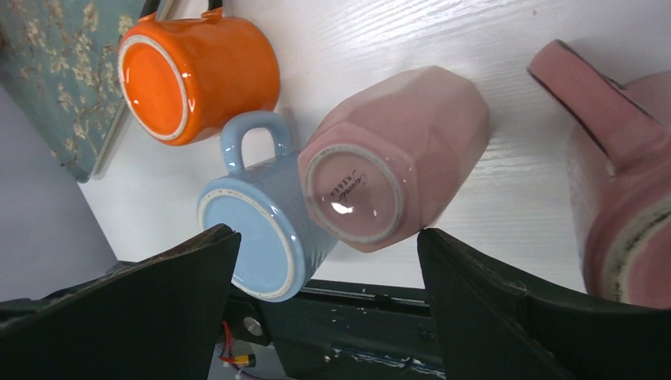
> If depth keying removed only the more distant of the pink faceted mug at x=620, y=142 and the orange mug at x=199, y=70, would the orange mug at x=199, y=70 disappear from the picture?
yes
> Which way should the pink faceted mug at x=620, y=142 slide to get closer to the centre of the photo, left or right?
left
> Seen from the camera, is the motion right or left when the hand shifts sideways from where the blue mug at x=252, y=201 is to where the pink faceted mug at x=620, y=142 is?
right
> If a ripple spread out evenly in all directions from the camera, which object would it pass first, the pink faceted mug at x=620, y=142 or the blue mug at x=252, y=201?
the pink faceted mug
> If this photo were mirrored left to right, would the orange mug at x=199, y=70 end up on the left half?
no
